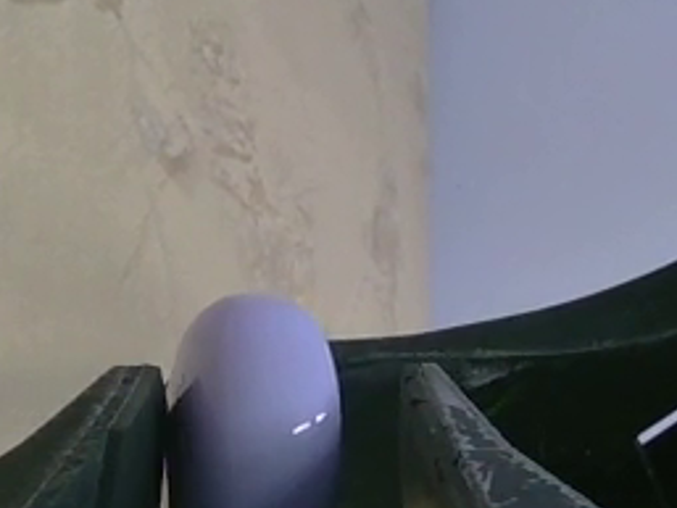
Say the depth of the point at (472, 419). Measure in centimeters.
approximately 11.8 cm
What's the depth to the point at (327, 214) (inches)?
approximately 21.7 in
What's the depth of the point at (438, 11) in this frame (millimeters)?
approximately 911 mm
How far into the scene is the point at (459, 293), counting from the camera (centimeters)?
approximately 83.9 cm
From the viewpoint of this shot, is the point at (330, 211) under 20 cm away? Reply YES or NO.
NO
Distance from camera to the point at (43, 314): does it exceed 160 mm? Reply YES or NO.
YES
